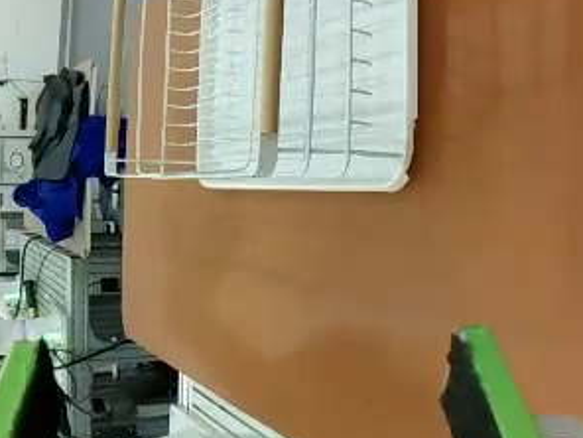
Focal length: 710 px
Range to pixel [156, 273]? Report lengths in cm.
approx. 110 cm
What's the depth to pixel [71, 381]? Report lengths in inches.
approx. 82 in
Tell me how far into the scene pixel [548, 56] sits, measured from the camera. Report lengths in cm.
approx. 45 cm
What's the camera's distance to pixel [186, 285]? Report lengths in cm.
approx. 99 cm
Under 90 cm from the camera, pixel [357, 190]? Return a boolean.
true
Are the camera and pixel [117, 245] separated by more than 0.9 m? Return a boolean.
true
